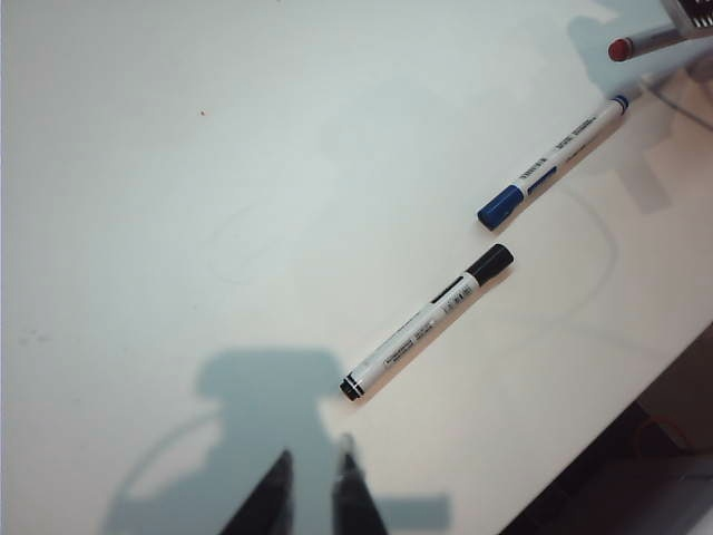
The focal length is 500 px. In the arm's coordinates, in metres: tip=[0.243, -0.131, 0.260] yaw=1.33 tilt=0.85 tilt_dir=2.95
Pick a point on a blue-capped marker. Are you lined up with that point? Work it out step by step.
Blue-capped marker: at (543, 169)
Spot straight below the gripper: (366, 457)
Gap right in the picture ≈ 0.119 m
Gap up in the picture ≈ 0.193 m
Picture right, in the arm's axes = (cos(yaw), sin(yaw)) = (cos(1.33), sin(1.33)) = (0.238, 0.971)
Picture up, in the arm's axes = (-sin(yaw), cos(yaw)) = (-0.971, 0.238)
Move = gap right × picture right + gap up × picture up = 0.119 × (0.238, 0.971) + 0.193 × (-0.971, 0.238) = (-0.159, 0.161) m
Goal = tip + move = (0.243, -0.131) + (-0.159, 0.161) = (0.084, 0.030) m
Distance to move = √((-0.159)² + 0.161²) = 0.226 m
Lined up (within 0.02 m)? 0.226 ≥ 0.02, so no
